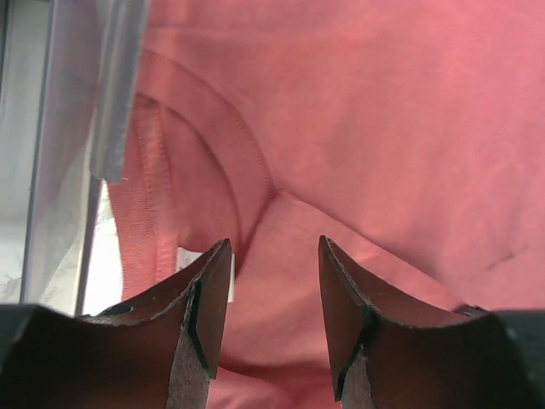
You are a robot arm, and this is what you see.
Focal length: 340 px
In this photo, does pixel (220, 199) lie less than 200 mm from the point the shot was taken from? Yes.
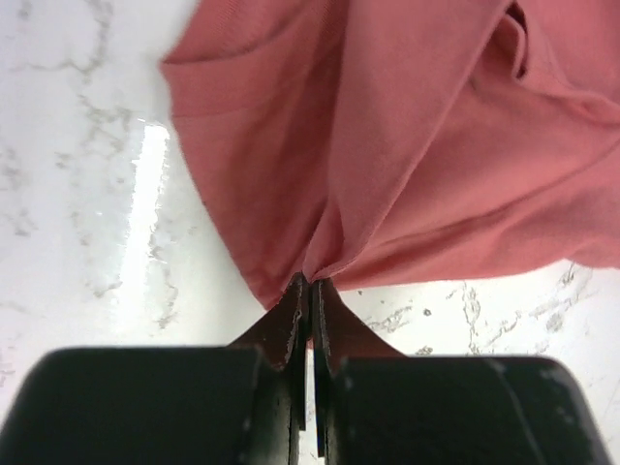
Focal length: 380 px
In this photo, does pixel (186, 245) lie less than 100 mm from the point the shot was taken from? No.
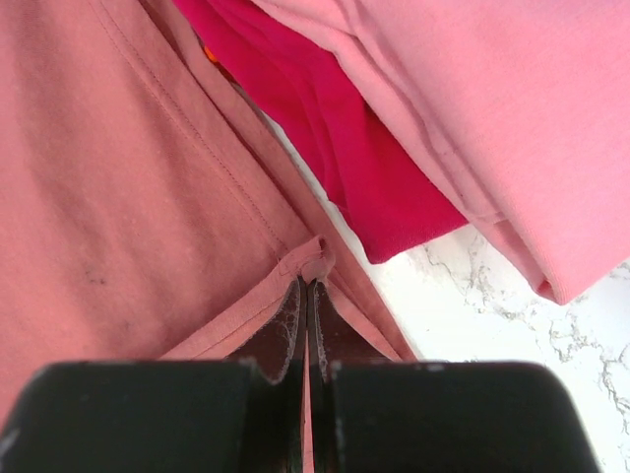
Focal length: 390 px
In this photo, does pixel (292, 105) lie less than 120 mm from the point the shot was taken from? No.
